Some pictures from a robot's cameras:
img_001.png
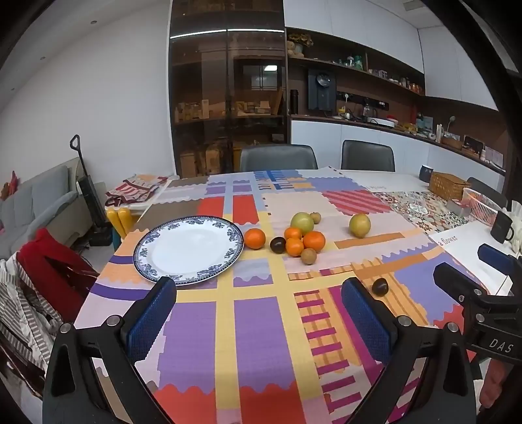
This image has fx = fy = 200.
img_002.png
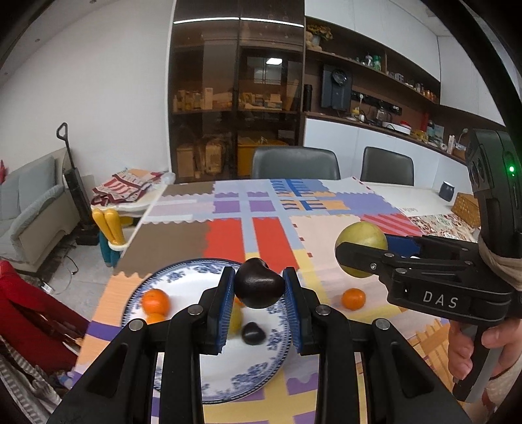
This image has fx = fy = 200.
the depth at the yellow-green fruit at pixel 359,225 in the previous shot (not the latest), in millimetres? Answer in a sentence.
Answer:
In camera coordinates, the yellow-green fruit at pixel 359,225 in the previous shot (not the latest) has a depth of 373 mm.
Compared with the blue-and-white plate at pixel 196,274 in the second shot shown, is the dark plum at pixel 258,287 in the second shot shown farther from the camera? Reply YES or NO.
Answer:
NO.
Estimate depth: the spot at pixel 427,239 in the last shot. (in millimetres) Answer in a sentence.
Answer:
The distance between the lens and the spot at pixel 427,239 in the last shot is 136 mm.
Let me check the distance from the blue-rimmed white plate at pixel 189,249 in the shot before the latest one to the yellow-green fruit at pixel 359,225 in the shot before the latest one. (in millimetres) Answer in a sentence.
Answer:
The Euclidean distance from the blue-rimmed white plate at pixel 189,249 in the shot before the latest one to the yellow-green fruit at pixel 359,225 in the shot before the latest one measures 341 mm.
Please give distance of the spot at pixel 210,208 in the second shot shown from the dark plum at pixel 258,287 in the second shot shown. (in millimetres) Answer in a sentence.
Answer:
The vector from the spot at pixel 210,208 in the second shot shown to the dark plum at pixel 258,287 in the second shot shown has a length of 406 mm.
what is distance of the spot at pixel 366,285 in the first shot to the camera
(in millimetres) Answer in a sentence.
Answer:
The spot at pixel 366,285 in the first shot lies at roughly 274 mm from the camera.
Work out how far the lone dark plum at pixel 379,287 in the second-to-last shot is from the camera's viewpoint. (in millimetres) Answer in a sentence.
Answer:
The lone dark plum at pixel 379,287 in the second-to-last shot appears at a camera distance of 247 mm.
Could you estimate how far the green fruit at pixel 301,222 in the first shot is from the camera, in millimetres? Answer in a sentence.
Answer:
The camera sees the green fruit at pixel 301,222 in the first shot at a depth of 387 mm.
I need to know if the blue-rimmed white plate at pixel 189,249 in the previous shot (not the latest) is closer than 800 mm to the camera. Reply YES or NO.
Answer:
YES.
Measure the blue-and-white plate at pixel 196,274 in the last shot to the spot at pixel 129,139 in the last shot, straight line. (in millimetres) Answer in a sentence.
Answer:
The straight-line distance between the blue-and-white plate at pixel 196,274 in the last shot and the spot at pixel 129,139 in the last shot is 1562 mm.
